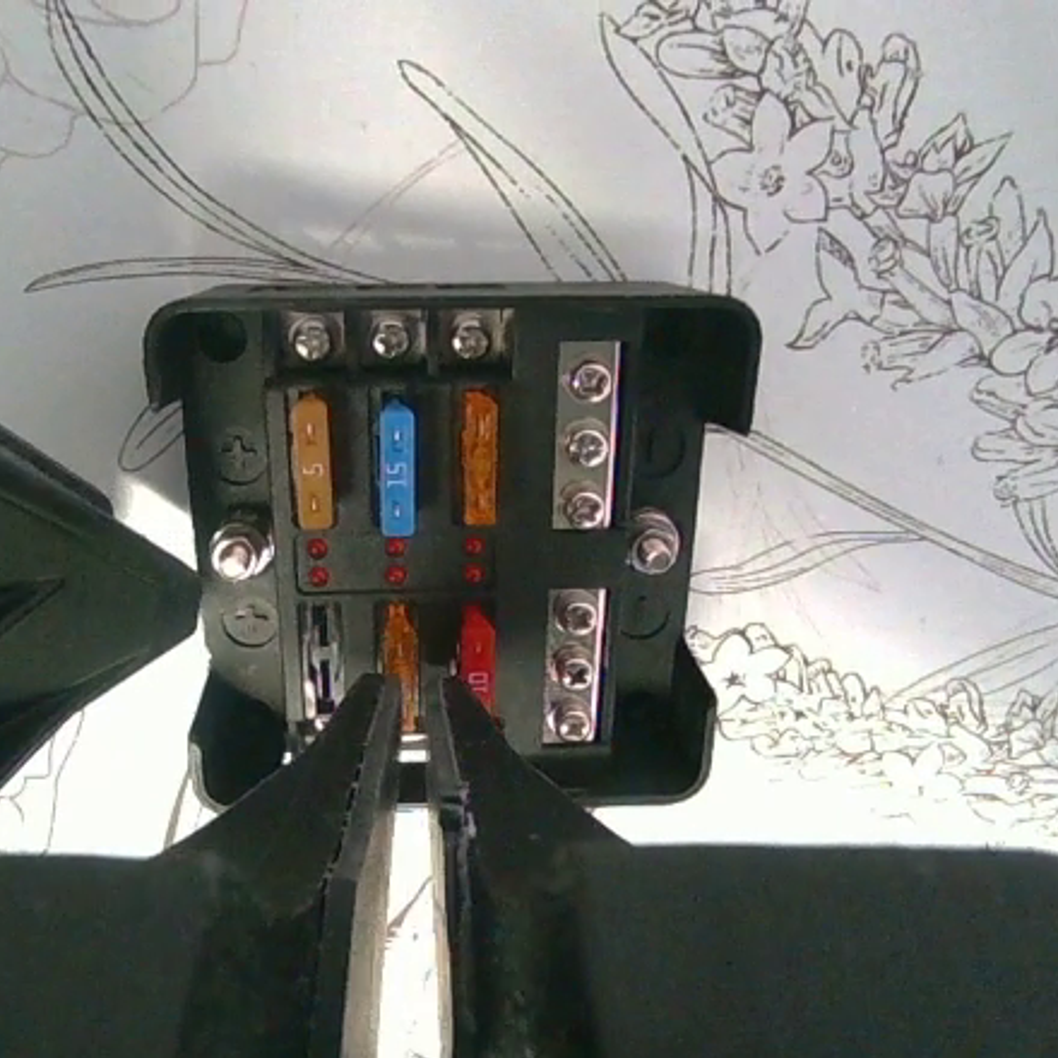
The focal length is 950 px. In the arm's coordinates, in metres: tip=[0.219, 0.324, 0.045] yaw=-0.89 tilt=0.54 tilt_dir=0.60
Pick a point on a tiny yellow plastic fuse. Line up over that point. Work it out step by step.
Tiny yellow plastic fuse: at (400, 638)
Spot straight below the gripper: (389, 667)
Error right in the picture ≈ 0.002 m
Error up in the picture ≈ 0.005 m
Picture right, in the arm's axes = (cos(yaw), sin(yaw)) = (cos(-0.89), sin(-0.89)) = (0.629, -0.777)
Picture up, in the arm's axes = (-sin(yaw), cos(yaw)) = (0.777, 0.629)
Move = error right · picture right + error up · picture up = 0.002 · (0.629, -0.777) + 0.005 · (0.777, 0.629) = (0.005, 0.002) m
New position = tip + move = (0.219, 0.324) + (0.005, 0.002) = (0.224, 0.326) m
Length of the move = √(0.005² + 0.002²) = 0.005 m
Lined up before the move (within 0.02 m)? 0.005 < 0.02, so yes
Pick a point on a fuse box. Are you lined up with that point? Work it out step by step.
Fuse box: at (448, 474)
Spot straight below the gripper: (389, 667)
Error right in the picture ≈ 0.009 m
Error up in the picture ≈ 0.032 m
Picture right, in the arm's axes = (cos(yaw), sin(yaw)) = (cos(-0.89), sin(-0.89)) = (0.629, -0.777)
Picture up, in the arm's axes = (-sin(yaw), cos(yaw)) = (0.777, 0.629)
Move = error right · picture right + error up · picture up = 0.009 · (0.629, -0.777) + 0.032 · (0.777, 0.629) = (0.031, 0.013) m
New position = tip + move = (0.219, 0.324) + (0.031, 0.013) = (0.250, 0.337) m
Length of the move = √(0.031² + 0.013²) = 0.034 m
Lined up (within 0.02 m)? 0.034 ≥ 0.02, so no
